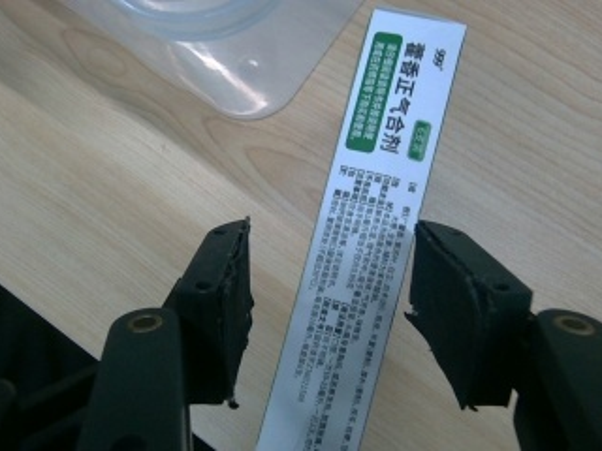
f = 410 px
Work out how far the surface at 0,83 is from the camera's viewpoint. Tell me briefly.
Relative to the camera, the surface at 0,83 sits at a depth of 22.4 cm.
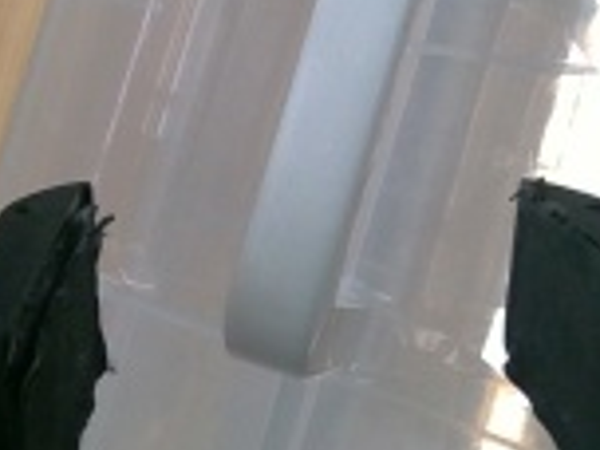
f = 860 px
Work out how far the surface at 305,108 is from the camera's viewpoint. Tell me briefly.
Relative to the camera, the surface at 305,108 sits at a depth of 11.4 cm.
